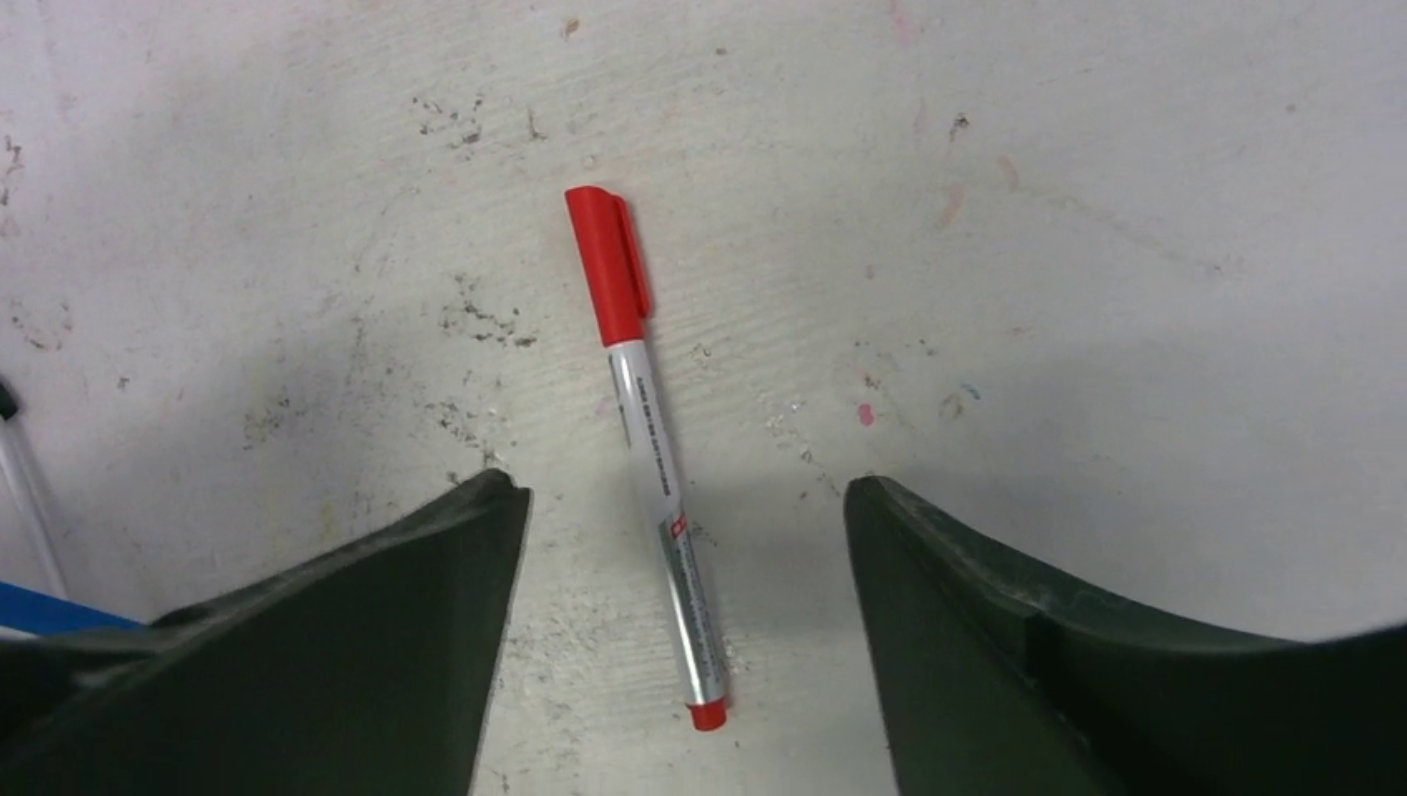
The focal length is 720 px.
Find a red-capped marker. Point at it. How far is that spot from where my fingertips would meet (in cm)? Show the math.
Where the fingertips would meet: pixel (684, 485), depth ~ 14.9 cm
Red-capped marker: pixel (651, 431), depth ~ 18.6 cm
Forward = object depth - fingertip depth = 18.6 - 14.9 = 3.7 cm
Right of the fingertips ~ -0.9 cm
Down from the fingertips ~ -0.9 cm
Total distance = sqrt(forward**2 + right**2 + down**2) = sqrt(3.7**2 + (-0.9)**2 + (-0.9)**2) = 3.9 cm
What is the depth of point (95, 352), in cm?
22.5
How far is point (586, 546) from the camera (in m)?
0.19
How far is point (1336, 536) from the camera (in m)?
0.16
